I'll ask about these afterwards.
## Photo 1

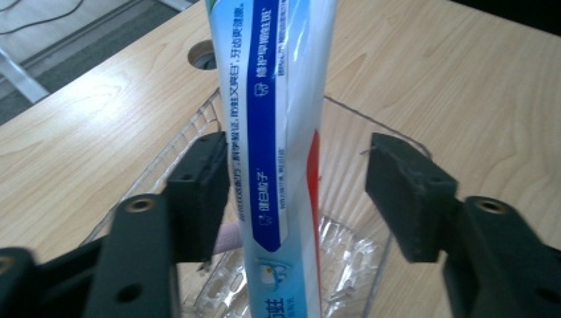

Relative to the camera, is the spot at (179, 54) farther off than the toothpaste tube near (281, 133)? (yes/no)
yes
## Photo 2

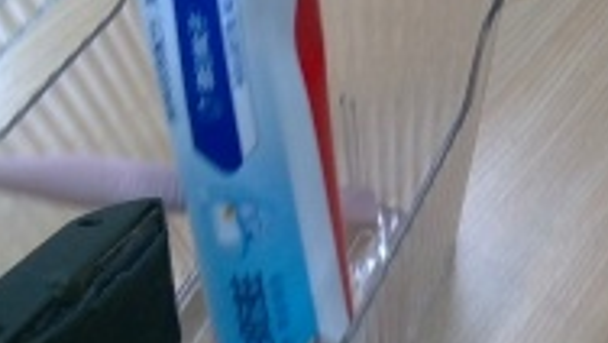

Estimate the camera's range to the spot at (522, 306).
It's about 0.220 meters away.
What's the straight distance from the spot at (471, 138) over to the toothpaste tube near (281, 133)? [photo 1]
Estimated: 0.216 meters.
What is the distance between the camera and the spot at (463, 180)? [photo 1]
It's about 0.224 meters away.
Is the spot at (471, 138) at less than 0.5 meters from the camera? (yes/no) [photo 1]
yes
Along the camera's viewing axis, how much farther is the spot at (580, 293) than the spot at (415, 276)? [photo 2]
Roughly 0.034 meters farther from the camera.
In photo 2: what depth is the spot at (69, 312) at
The depth is 0.079 meters.
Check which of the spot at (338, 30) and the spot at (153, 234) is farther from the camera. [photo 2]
The spot at (338, 30) is deeper.
